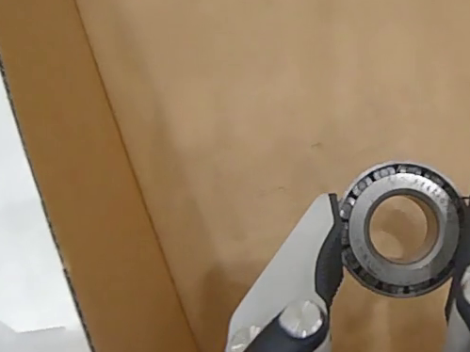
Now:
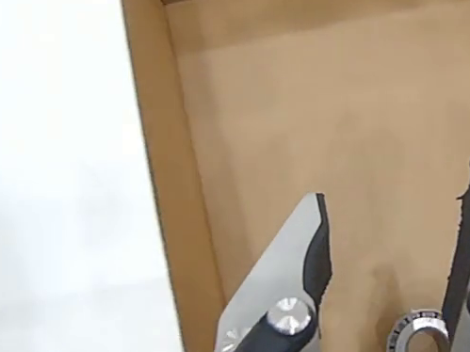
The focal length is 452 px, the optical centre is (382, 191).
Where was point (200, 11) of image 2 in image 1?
out of view
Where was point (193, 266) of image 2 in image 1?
[77, 145]
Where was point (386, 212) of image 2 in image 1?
[324, 71]
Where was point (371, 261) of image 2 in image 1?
[312, 130]
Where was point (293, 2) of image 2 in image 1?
out of view
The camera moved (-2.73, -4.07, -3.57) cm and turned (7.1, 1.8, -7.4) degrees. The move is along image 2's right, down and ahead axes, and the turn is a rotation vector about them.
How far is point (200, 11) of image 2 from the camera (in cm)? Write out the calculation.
Match in image 1: out of view, so can't triangulate
Depth by eye ≈ 25.2 cm
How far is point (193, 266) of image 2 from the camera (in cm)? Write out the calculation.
Match in image 1: (77, 145)
Lens distortion: too large to triangulate
Depth by eye ≈ 18.0 cm
